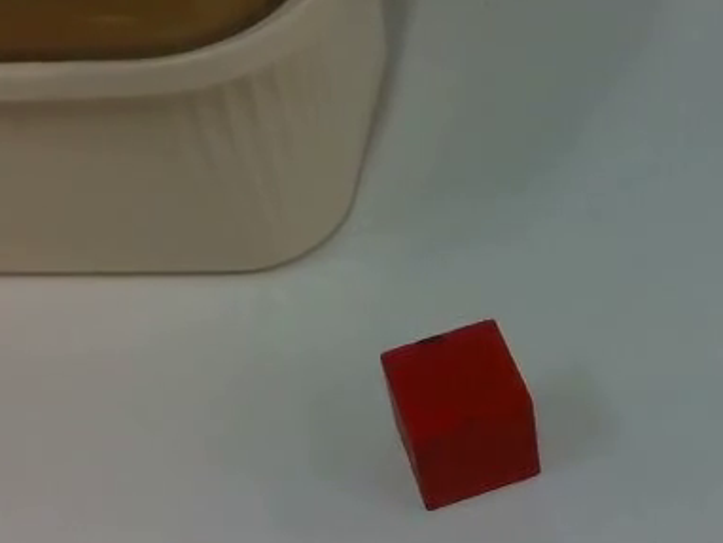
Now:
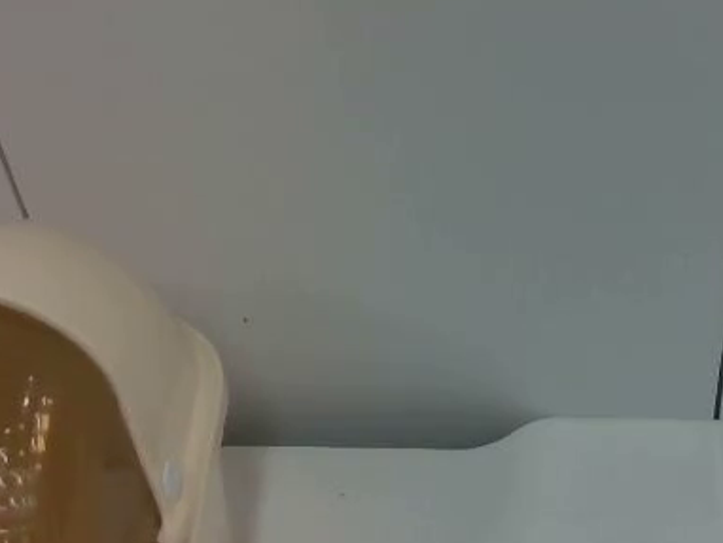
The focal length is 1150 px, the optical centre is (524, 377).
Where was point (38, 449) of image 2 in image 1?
out of view
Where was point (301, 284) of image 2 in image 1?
out of view
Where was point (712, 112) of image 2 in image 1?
out of view
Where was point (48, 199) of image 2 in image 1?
out of view
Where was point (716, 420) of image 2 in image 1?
out of view
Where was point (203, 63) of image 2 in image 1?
out of view
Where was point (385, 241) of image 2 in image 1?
out of view
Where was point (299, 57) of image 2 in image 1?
out of view
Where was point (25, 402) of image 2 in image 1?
out of view
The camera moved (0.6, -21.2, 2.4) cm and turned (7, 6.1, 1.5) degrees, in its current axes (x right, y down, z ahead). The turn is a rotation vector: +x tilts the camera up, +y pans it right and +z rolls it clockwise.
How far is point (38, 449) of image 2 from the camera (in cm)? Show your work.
Match in image 1: out of view, so can't triangulate
Estimated depth: about 45.7 cm
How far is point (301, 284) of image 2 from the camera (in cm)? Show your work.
Match in image 1: out of view, so can't triangulate
Estimated depth: about 67.1 cm
